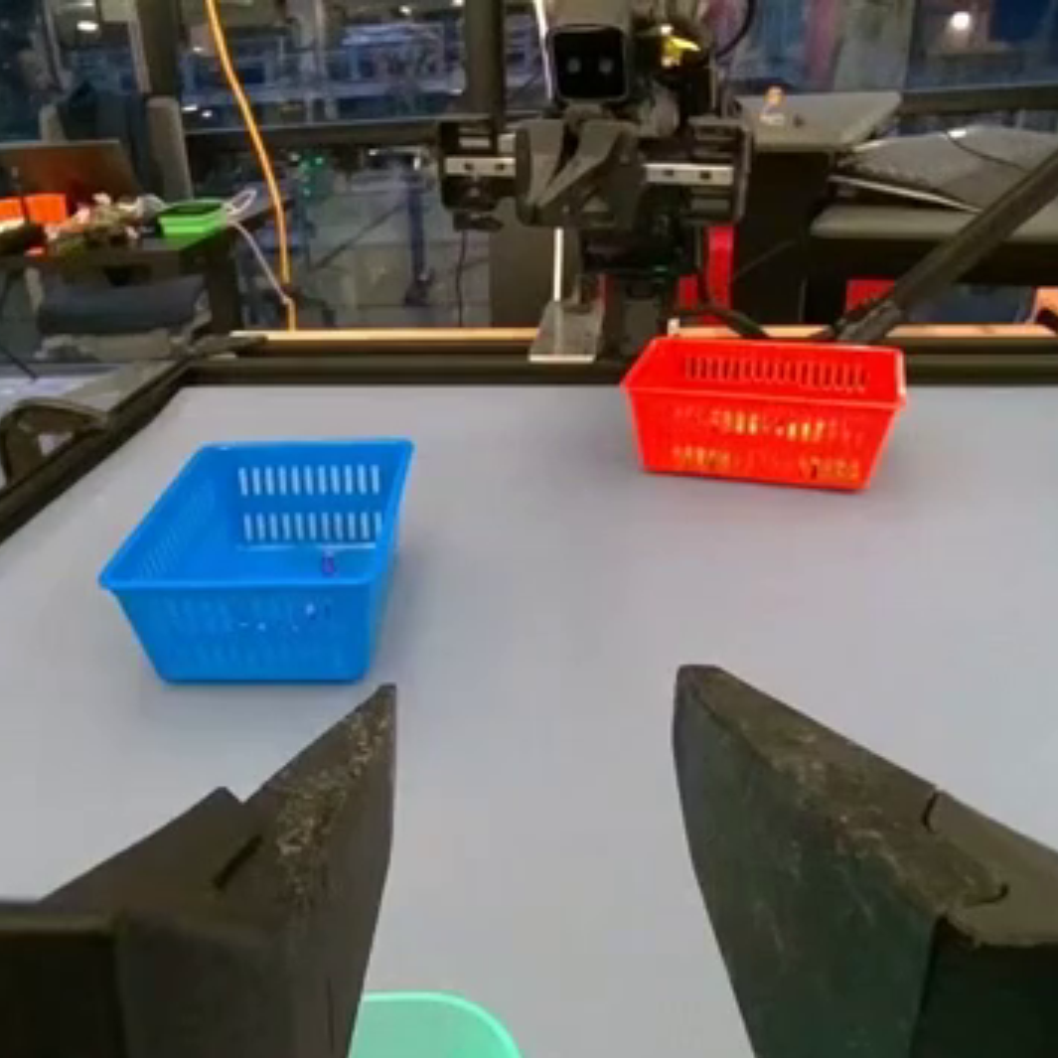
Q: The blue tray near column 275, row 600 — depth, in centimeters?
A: Approximately 37.5 centimeters.
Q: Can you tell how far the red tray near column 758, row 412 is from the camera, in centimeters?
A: Approximately 53.1 centimeters.
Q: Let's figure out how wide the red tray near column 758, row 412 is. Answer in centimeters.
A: Approximately 13.8 centimeters.
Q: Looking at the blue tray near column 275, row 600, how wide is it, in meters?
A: Approximately 0.117 meters.
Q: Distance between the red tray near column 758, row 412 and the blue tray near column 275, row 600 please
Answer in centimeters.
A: Approximately 30.2 centimeters.
